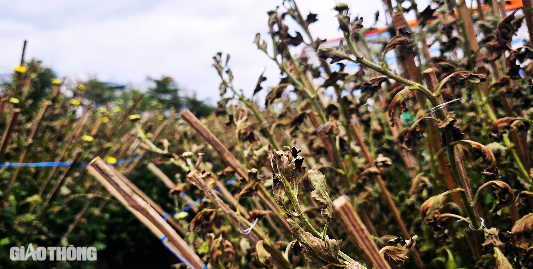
distance camera to the green plant stem at (x=437, y=112) (metres): 0.64
the green leaf at (x=316, y=246) depth (from camera) (metres): 0.46
d(the white zip tie at (x=439, y=107), the bamboo stake at (x=229, y=159)) (metres): 0.43
which nearer the bamboo stake at (x=229, y=159) or the white zip tie at (x=439, y=107): white zip tie
Euclidean distance the green leaf at (x=316, y=246) to the spot at (x=145, y=213) (metres): 0.38
